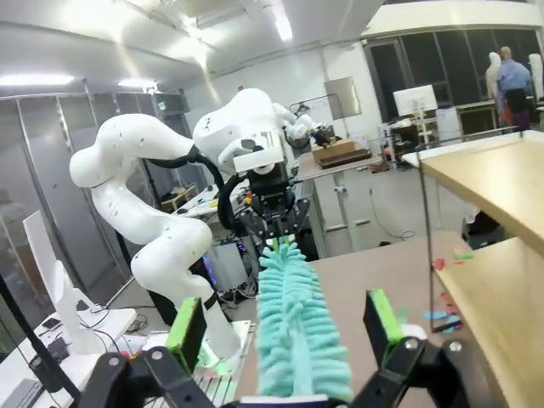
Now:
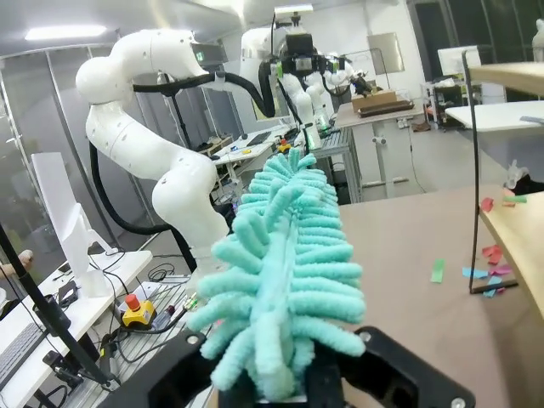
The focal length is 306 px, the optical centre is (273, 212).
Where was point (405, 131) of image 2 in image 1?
[364, 173]
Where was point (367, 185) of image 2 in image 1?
[331, 229]
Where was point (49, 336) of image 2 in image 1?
[46, 392]
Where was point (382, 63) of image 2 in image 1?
[340, 107]
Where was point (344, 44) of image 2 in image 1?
[302, 90]
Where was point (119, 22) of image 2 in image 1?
[85, 72]
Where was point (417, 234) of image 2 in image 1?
[383, 284]
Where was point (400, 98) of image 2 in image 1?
[358, 145]
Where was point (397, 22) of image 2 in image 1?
[353, 66]
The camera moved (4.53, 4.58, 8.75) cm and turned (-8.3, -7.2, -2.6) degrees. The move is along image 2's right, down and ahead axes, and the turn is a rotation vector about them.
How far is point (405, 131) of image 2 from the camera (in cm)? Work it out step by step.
In image 1: (364, 173)
Lens distortion: too large to triangulate
Depth by eye ~ 469.4 cm
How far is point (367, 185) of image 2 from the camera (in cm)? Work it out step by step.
In image 1: (331, 229)
Lens distortion: small
With the camera's turn undone = (331, 229) rotated by (8.3, 7.2, 2.6) degrees = (372, 188)
Shift in x = 372 - 367 = 5 px, too small to triangulate
Depth by eye ~ 307.0 cm
